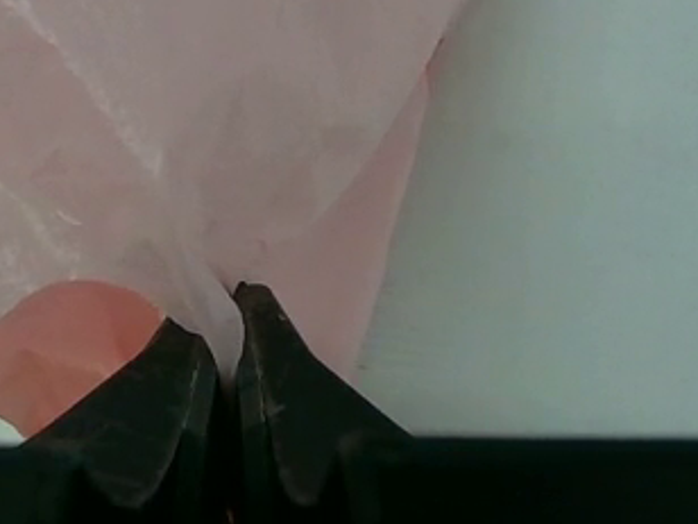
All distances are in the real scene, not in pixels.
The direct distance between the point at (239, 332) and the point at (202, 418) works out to 2.7cm.
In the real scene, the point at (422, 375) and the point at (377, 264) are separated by 3.6cm, point to point.
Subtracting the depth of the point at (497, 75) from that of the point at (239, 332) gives -17.9cm.
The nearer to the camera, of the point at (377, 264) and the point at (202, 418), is the point at (202, 418).
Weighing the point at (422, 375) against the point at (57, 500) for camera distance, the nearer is the point at (57, 500).
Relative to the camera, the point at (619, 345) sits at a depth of 28.4cm.
